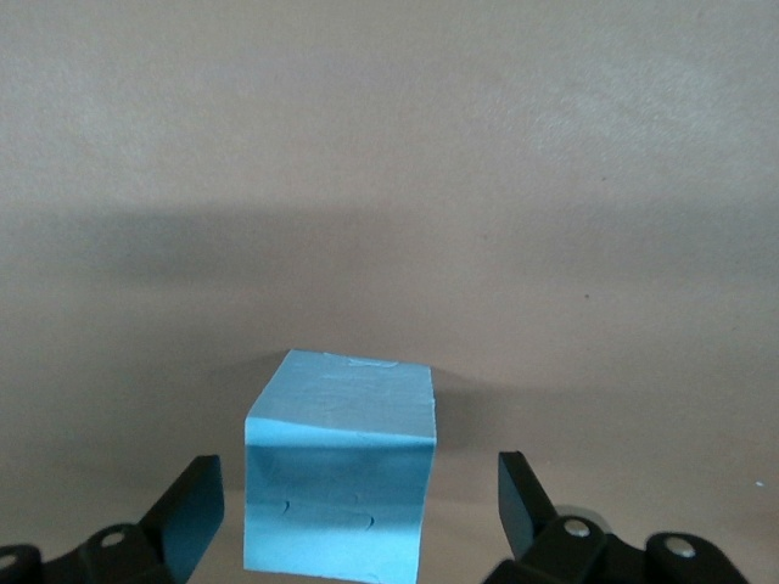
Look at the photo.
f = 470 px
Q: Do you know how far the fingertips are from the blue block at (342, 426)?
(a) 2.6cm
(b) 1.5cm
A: a
